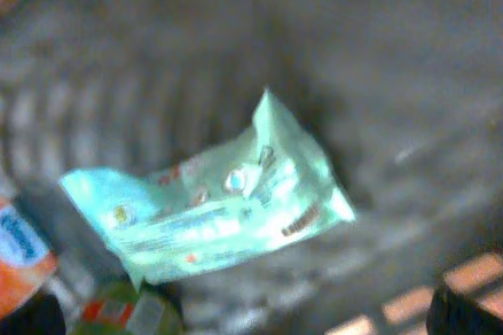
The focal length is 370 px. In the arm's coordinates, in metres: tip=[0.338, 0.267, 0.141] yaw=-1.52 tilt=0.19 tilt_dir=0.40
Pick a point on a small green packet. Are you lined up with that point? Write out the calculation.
Small green packet: pixel (245, 200)
Where the gripper would land: (259, 204)
Gap right in the picture ~ -0.006 m
Gap up in the picture ~ 0.001 m
Picture right, in the arm's axes = (cos(yaw), sin(yaw)) = (cos(-1.52), sin(-1.52)) = (0.051, -0.999)
Picture up, in the arm's axes = (-sin(yaw), cos(yaw)) = (0.999, 0.051)
Move = gap right * picture right + gap up * picture up = -0.006 * (0.051, -0.999) + 0.001 * (0.999, 0.051) = (0.001, 0.006) m
New position = tip + move = (0.338, 0.267) + (0.001, 0.006) = (0.339, 0.273) m
Length of the move = sqrt(0.001**2 + 0.006**2) = 0.006 m
Lined up (within 0.02 m)? 0.006 < 0.02, so yes
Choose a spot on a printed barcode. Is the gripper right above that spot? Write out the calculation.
Printed barcode: pixel (141, 327)
Where the gripper would land: (259, 204)
Gap right in the picture ~ -0.058 m
Gap up in the picture ~ -0.065 m
Picture right, in the arm's axes = (cos(yaw), sin(yaw)) = (cos(-1.52), sin(-1.52)) = (0.051, -0.999)
Picture up, in the arm's axes = (-sin(yaw), cos(yaw)) = (0.999, 0.051)
Move = gap right * picture right + gap up * picture up = -0.058 * (0.051, -0.999) + (-0.065) * (0.999, 0.051) = (-0.068, 0.055) m
New position = tip + move = (0.338, 0.267) + (-0.068, 0.055) = (0.270, 0.322) m
Length of the move = sqrt((-0.068)**2 + 0.055**2) = 0.087 m
Lined up (within 0.02 m)? 0.087 >= 0.02, so no
